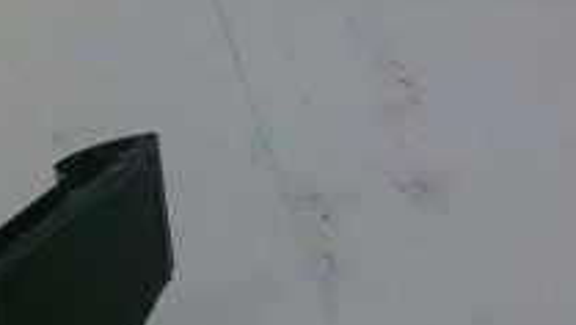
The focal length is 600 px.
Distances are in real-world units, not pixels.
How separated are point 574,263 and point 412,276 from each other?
0.05 metres

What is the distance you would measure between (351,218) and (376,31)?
10.5 cm

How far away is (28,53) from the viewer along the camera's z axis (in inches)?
9.05

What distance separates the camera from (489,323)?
0.530 feet

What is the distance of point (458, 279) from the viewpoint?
171 millimetres

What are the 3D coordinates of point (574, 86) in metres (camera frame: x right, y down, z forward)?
(0.123, -0.032, 0.240)

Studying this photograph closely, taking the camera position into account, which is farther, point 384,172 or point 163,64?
point 163,64

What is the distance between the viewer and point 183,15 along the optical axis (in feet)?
0.83

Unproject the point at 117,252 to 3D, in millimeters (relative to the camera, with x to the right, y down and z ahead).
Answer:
(-19, 10, 72)

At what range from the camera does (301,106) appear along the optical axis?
8.62 inches

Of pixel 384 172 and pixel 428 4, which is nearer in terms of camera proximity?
pixel 384 172

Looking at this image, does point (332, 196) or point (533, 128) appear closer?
point (332, 196)

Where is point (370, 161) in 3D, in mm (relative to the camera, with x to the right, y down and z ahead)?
(28, -1, 202)

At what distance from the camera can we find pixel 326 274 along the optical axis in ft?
0.56

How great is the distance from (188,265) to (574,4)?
240 mm

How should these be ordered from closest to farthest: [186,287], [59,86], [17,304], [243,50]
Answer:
[17,304], [186,287], [59,86], [243,50]

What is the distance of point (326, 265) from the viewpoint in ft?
0.57

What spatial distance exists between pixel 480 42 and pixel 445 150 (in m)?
0.08

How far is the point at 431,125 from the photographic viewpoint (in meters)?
0.22

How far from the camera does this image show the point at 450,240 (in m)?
0.18

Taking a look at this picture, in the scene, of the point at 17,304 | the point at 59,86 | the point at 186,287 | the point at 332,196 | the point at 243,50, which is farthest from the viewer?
the point at 243,50

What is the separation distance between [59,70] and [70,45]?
0.049 ft

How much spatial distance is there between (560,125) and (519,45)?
0.05 meters
